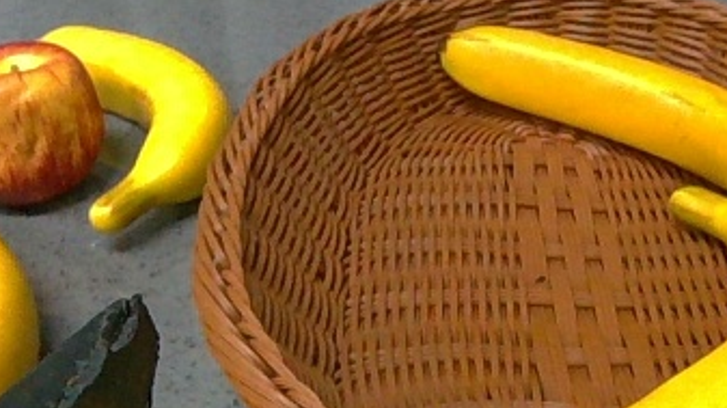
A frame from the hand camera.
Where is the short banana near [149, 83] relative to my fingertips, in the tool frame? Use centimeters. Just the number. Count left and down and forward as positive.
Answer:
13.6, 12.5, 30.4
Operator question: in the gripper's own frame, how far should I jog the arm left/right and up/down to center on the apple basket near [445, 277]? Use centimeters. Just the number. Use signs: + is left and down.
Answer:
-0.6, 14.5
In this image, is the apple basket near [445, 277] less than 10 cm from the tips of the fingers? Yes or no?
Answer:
No
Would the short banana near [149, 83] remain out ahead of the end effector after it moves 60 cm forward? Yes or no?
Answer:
No
